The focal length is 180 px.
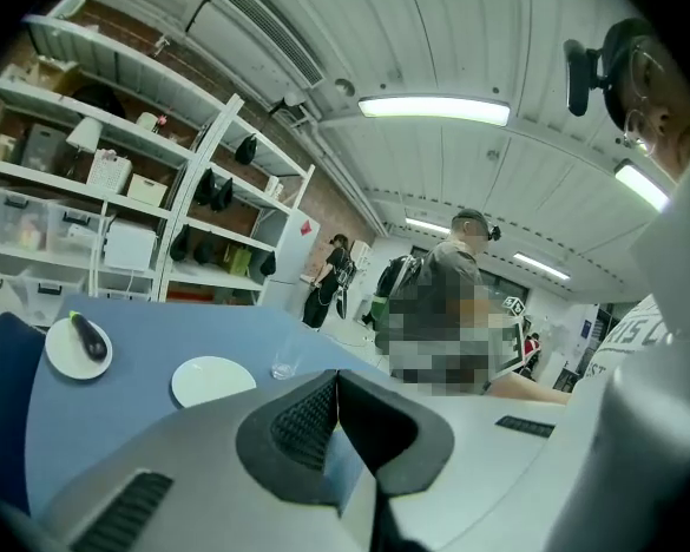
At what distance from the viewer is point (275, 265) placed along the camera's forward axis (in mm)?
1682

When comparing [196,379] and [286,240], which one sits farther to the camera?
[286,240]

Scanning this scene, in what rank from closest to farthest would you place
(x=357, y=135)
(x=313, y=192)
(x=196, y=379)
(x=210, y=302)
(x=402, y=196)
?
(x=196, y=379) → (x=210, y=302) → (x=357, y=135) → (x=313, y=192) → (x=402, y=196)

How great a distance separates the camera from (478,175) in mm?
1855

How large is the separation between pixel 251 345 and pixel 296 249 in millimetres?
1675

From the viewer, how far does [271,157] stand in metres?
1.469

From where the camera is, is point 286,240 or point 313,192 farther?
point 313,192

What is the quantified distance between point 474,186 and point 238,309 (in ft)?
9.978

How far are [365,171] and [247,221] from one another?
2225 millimetres

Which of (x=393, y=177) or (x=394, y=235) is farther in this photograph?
(x=394, y=235)

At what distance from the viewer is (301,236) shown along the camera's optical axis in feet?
6.545

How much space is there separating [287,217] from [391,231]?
3.935m

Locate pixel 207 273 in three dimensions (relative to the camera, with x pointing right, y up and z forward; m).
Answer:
(-1.195, 0.035, 1.303)

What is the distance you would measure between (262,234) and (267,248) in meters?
0.388

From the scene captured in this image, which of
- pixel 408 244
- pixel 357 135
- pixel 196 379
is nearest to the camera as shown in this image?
pixel 196 379

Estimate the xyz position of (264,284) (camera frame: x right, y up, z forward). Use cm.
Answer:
(-82.3, -8.8, 172.7)

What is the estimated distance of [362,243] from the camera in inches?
169.91

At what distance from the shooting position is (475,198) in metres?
2.324

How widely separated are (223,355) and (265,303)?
5.515 feet

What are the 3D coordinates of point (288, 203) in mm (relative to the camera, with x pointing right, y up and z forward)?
(-627, 822, 1873)

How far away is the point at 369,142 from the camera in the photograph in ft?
7.086

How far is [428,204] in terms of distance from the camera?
2991mm

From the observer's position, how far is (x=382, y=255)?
510.6 cm
